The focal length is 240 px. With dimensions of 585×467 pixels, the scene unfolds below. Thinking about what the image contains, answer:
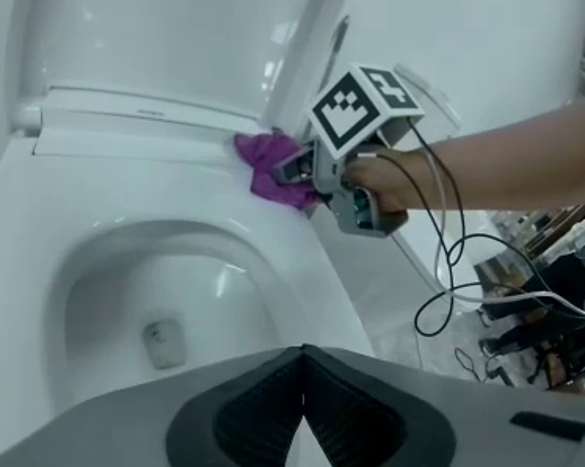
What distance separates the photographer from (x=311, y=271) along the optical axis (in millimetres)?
289

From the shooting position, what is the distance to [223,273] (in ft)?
1.326

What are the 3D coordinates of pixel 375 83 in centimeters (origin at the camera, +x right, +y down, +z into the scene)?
(7.4, -13.3, 18.3)

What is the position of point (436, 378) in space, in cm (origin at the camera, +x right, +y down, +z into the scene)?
(4.9, 5.0, 6.7)

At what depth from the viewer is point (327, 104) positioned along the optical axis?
206 mm

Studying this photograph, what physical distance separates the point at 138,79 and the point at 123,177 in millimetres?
140

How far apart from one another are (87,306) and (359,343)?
35.2 centimetres

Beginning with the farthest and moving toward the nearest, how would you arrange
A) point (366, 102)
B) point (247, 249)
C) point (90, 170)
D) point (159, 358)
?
point (159, 358)
point (247, 249)
point (90, 170)
point (366, 102)

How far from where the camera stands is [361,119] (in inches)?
7.46

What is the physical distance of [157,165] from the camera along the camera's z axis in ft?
0.866

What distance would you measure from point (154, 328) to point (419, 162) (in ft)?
1.741

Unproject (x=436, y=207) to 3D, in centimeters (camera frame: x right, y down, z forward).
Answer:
(14.9, -2.6, 22.3)

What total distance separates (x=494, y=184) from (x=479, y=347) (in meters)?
1.577

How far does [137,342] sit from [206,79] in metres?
0.446

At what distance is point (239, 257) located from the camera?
36.8 cm

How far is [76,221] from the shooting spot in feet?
0.588

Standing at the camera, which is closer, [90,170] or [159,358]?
[90,170]

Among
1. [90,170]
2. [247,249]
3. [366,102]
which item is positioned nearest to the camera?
[366,102]

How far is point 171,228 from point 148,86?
19.5 centimetres

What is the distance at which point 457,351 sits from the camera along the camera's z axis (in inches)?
41.20

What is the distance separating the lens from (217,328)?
0.407m

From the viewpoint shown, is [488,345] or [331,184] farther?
[488,345]

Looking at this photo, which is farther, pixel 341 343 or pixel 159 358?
pixel 159 358
